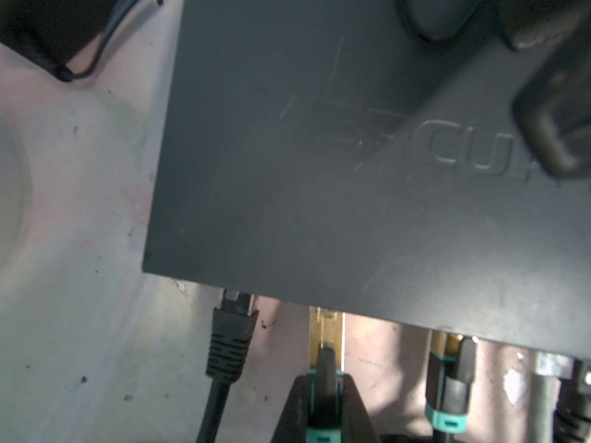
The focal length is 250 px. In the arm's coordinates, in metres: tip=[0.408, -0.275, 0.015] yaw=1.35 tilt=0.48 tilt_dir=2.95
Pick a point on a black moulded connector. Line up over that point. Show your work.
Black moulded connector: at (232, 336)
Spot straight below the gripper: (320, 382)
Gap right in the image ~ -0.030 m
Gap up in the image ~ 0.020 m
Image right, in the arm's axes = (cos(yaw), sin(yaw)) = (cos(1.35), sin(1.35)) = (0.219, 0.976)
Image up, in the arm's axes = (-sin(yaw), cos(yaw)) = (-0.976, 0.219)
Move = gap right * image right + gap up * image up = -0.030 * (0.219, 0.976) + 0.020 * (-0.976, 0.219) = (-0.026, -0.025) m
Goal = tip + move = (0.408, -0.275) + (-0.026, -0.025) = (0.382, -0.300) m
Length of the move = sqrt((-0.026)**2 + (-0.025)**2) = 0.036 m
Lined up before the move (within 0.02 m)? 0.036 >= 0.02, so no
